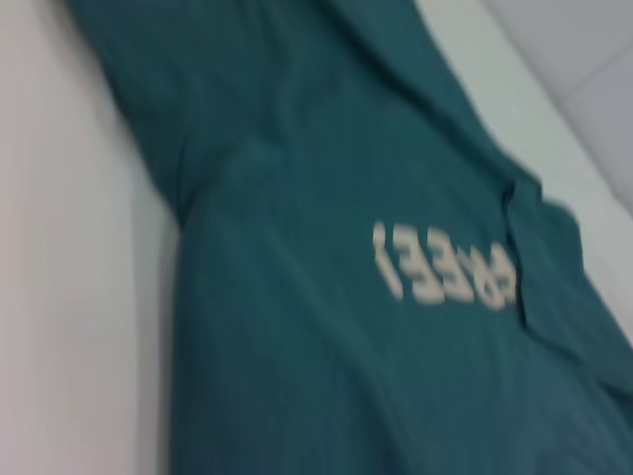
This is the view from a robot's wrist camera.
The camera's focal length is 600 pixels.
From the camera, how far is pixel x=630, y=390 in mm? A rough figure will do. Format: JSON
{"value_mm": 488}
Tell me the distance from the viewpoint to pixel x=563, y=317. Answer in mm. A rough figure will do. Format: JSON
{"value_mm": 503}
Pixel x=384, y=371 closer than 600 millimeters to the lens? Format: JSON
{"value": true}
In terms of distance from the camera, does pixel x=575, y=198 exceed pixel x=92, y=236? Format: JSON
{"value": true}
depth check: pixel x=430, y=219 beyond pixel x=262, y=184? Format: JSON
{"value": true}
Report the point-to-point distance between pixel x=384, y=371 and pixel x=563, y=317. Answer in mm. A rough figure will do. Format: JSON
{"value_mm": 261}
